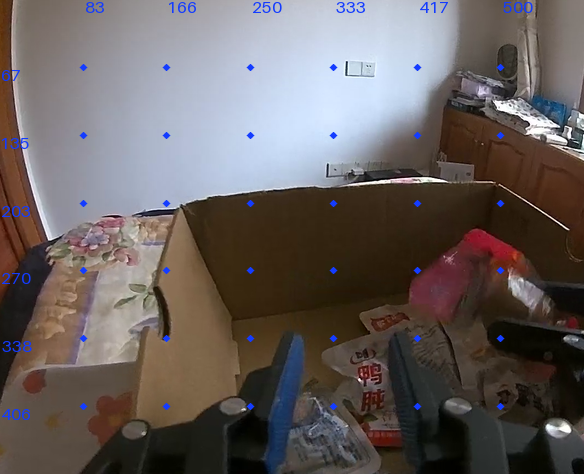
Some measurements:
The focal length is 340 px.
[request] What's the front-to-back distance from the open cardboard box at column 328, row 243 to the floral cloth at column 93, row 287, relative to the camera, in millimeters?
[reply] That's about 426 millimetres.
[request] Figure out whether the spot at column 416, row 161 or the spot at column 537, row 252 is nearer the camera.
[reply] The spot at column 537, row 252 is closer.
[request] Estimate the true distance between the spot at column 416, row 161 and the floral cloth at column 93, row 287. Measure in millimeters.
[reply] Roughly 1883 millimetres in a straight line.
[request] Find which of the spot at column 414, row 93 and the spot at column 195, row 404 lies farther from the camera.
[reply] The spot at column 414, row 93 lies farther out.
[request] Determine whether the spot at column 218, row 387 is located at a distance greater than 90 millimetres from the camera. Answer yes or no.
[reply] yes
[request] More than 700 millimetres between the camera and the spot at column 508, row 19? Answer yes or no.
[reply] yes
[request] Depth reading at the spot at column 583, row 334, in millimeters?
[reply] Roughly 105 millimetres from the viewpoint.
